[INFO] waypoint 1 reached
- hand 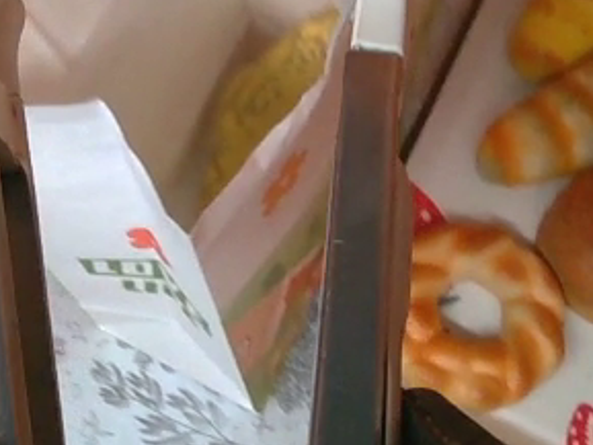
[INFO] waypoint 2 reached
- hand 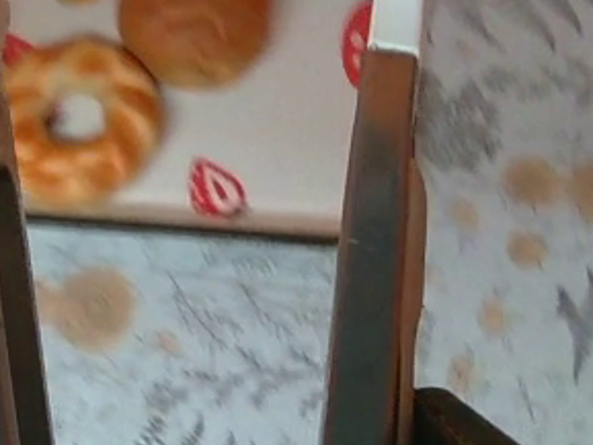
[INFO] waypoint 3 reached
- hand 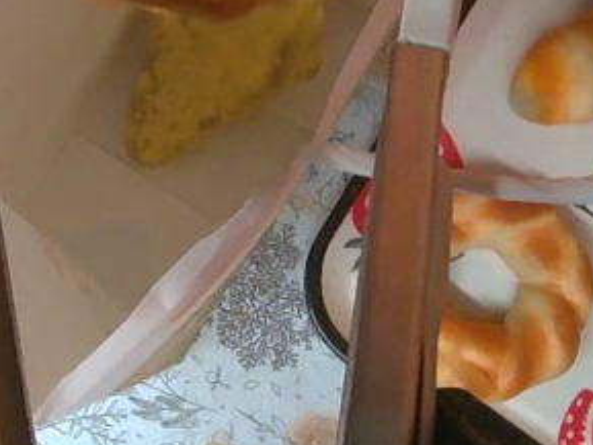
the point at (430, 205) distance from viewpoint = 93 millimetres
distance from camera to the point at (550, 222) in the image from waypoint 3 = 392 millimetres
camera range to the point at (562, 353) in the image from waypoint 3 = 388 millimetres
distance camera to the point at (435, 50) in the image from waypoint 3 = 99 millimetres
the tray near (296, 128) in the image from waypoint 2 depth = 469 millimetres
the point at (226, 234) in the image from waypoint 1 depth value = 244 millimetres
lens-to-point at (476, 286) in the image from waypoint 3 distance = 412 millimetres
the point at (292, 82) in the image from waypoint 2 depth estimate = 478 millimetres
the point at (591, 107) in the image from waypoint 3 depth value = 401 millimetres
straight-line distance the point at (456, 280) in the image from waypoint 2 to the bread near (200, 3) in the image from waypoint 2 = 206 millimetres
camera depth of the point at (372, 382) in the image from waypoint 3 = 86 millimetres
